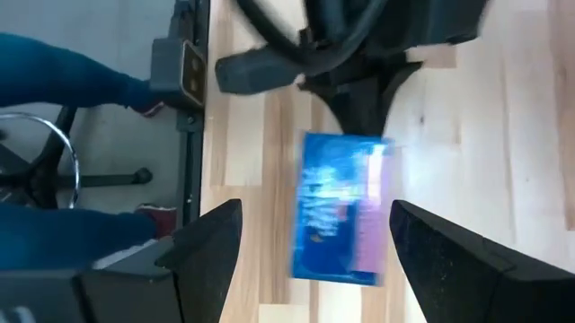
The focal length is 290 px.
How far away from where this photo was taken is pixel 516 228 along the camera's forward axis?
24.3 centimetres

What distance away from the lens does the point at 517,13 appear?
265 millimetres

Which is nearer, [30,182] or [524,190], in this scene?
[524,190]

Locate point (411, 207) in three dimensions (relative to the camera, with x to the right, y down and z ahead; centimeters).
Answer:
(4.1, 1.5, 9.6)

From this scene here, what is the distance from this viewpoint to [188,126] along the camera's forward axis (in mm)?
268

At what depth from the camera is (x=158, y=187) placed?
1101 mm

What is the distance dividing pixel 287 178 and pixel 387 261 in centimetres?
11.0

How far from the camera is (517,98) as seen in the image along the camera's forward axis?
0.256 metres

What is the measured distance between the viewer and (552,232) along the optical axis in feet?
0.791

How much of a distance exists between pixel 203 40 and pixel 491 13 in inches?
10.82

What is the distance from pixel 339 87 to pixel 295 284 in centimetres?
16.5

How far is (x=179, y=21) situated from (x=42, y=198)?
1.201 m

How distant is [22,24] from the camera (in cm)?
123.8

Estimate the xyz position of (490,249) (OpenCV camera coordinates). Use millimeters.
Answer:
(47, 20, 67)

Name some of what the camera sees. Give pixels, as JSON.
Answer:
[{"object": "blue box", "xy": [340, 206]}]

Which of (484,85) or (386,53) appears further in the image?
(484,85)

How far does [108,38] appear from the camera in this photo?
1.217m

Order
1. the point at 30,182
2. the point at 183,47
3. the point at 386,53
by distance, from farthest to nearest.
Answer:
1. the point at 30,182
2. the point at 183,47
3. the point at 386,53
